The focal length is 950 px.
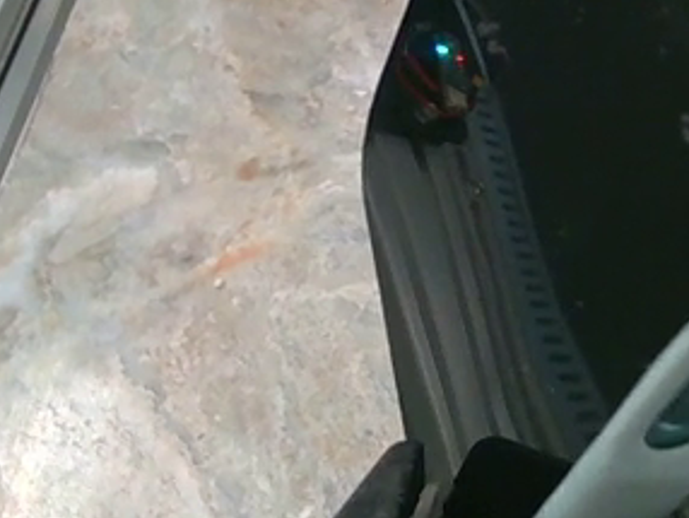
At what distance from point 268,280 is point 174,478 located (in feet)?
0.26

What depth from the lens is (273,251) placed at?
377 mm

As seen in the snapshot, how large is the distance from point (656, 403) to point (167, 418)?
29.2 cm

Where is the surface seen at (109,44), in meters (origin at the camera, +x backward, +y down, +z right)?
(-0.441, -0.098, -0.105)

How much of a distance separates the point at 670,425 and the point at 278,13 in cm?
40.3

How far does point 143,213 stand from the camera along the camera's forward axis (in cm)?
39.0

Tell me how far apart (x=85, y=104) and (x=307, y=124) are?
0.10 m

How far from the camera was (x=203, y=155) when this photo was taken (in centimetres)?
40.4

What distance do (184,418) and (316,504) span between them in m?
0.06

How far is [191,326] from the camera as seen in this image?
1.188 feet

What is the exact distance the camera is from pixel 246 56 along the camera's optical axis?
43.3 cm

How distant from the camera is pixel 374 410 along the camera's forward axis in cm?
34.0

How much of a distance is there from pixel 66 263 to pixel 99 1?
0.14 m

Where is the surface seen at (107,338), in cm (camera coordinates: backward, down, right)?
(-36.3, 2.7, -8.3)

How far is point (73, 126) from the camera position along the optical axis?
416mm

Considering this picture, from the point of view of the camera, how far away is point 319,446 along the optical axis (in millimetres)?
334

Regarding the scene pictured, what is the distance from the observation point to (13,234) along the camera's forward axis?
0.39 meters

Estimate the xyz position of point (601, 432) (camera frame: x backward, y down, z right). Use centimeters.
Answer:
(-7.5, 1.4, 2.0)
